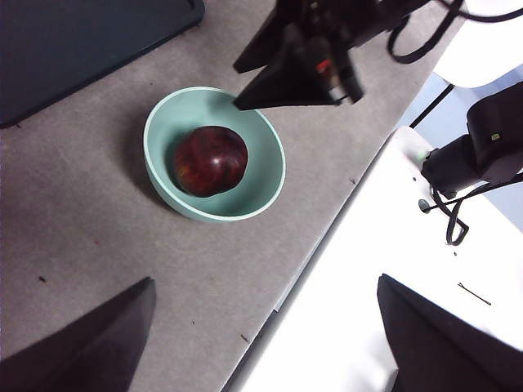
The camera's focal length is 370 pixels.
- the dark maroon plum at x=209, y=158/the teal bowl at x=191, y=108 closer to jaws: the dark maroon plum
